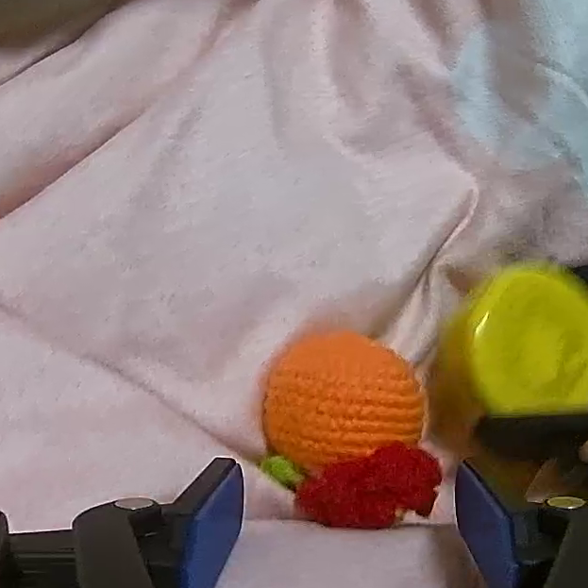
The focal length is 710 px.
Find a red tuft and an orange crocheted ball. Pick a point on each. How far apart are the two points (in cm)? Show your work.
Red tuft: at (370, 492), depth ≈ 17.0 cm
Orange crocheted ball: at (338, 398), depth ≈ 17.9 cm
Offset across the image ≈ 2.4 cm
Depth offset = 17.9 − 17.0 = 0.9 cm
Total distance = √(offset across the image² + depth offset²) = √(2.4² + 0.9²) = 2.6 cm
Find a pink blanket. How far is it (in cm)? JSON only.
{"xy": [8, 249], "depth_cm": 17.6}
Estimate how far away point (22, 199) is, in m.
0.181
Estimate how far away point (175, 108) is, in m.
0.197
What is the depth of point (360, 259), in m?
0.211
